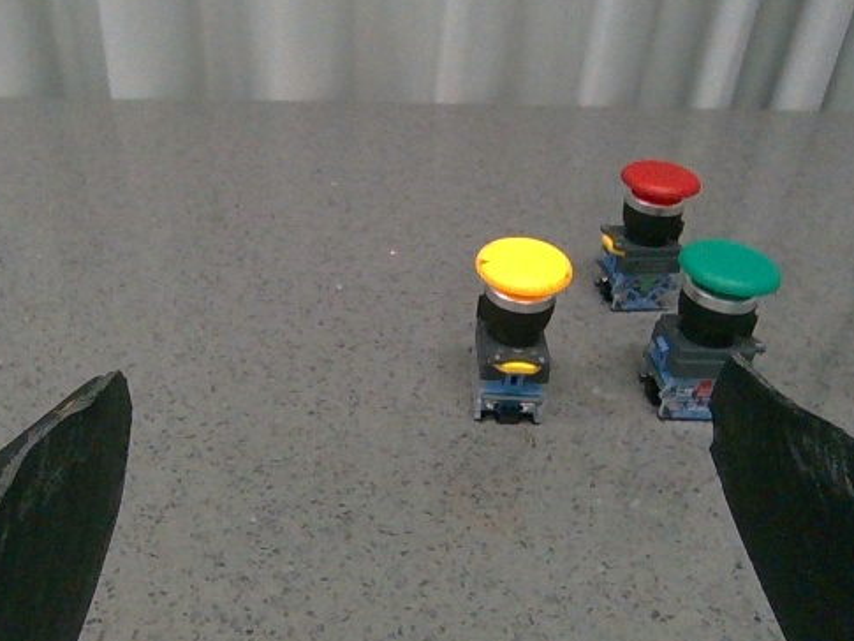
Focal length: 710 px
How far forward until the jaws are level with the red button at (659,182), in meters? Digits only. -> 0.240
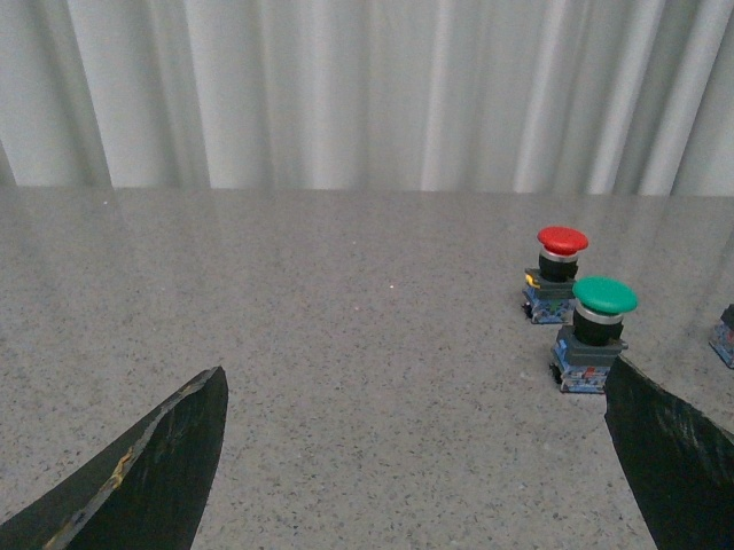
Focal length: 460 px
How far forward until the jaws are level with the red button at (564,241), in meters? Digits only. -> 0.242
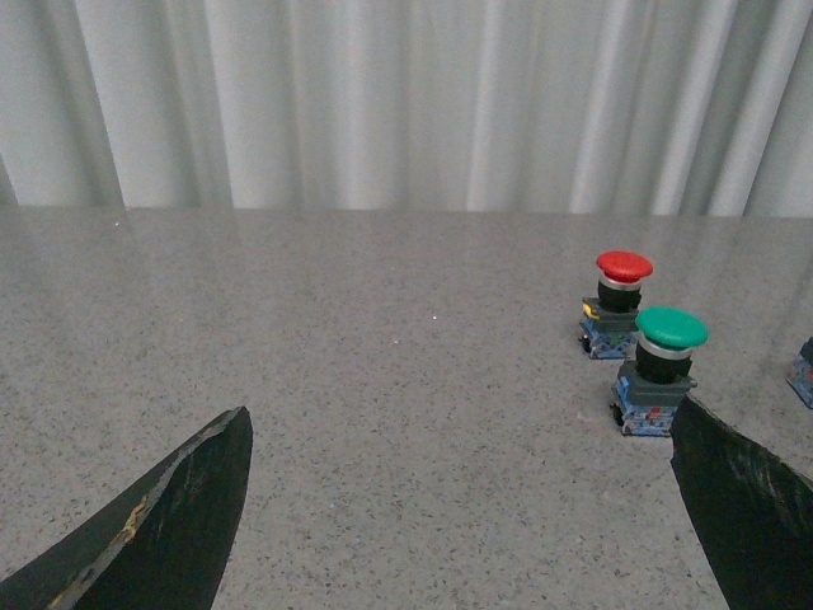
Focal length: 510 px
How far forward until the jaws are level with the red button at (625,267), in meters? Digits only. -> 0.241
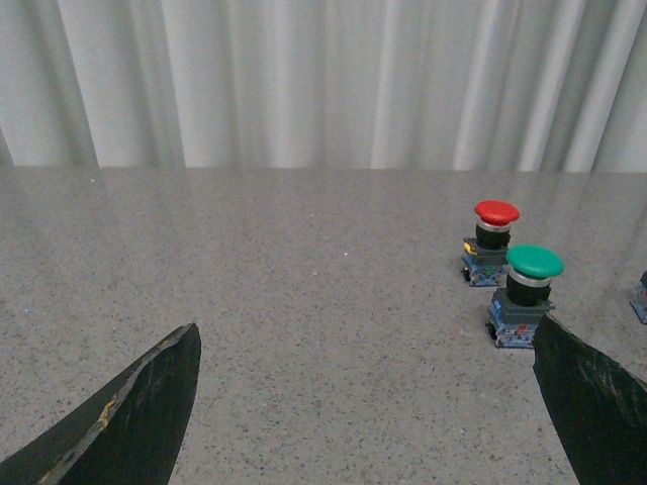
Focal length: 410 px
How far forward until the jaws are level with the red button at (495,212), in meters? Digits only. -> 0.241
